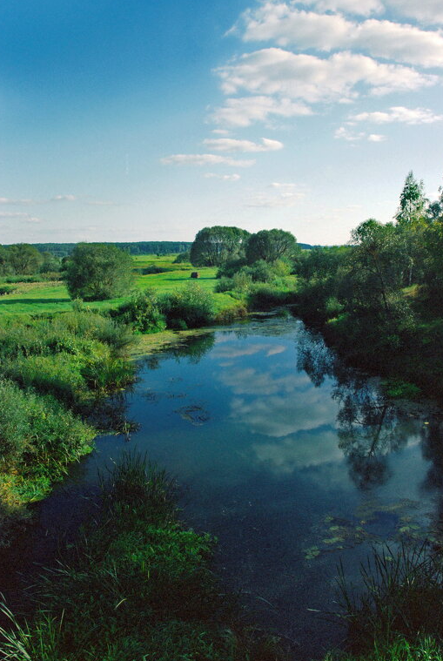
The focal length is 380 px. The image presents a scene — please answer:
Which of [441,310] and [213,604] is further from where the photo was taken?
[441,310]

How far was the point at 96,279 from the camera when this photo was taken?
37.0m

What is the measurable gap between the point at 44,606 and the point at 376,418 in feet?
40.6

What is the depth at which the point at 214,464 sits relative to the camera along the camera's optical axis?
11.2 meters

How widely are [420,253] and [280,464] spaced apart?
16605mm

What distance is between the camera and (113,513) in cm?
822

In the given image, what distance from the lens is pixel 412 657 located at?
4428 mm

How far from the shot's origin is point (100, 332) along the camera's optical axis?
73.2 ft

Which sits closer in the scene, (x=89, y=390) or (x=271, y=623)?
(x=271, y=623)

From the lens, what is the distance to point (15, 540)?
26.4 ft

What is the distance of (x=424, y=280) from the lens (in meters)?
25.0

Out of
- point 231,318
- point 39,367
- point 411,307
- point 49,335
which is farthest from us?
point 231,318

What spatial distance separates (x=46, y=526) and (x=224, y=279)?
42.3 meters

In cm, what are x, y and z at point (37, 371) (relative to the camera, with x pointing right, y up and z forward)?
(-720, -160, 1493)

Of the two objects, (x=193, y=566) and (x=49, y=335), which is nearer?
(x=193, y=566)

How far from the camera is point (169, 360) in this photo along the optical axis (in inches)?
925

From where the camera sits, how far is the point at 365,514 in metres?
8.75

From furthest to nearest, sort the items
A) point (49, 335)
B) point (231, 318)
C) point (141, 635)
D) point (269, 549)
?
point (231, 318) → point (49, 335) → point (269, 549) → point (141, 635)

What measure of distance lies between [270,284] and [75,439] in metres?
42.2

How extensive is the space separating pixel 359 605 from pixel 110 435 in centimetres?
949

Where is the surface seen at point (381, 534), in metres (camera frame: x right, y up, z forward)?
(3.41, -4.34, 8.00)

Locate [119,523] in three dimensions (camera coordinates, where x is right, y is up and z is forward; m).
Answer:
(-2.12, -4.03, 7.89)

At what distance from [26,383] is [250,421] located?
27.5 feet
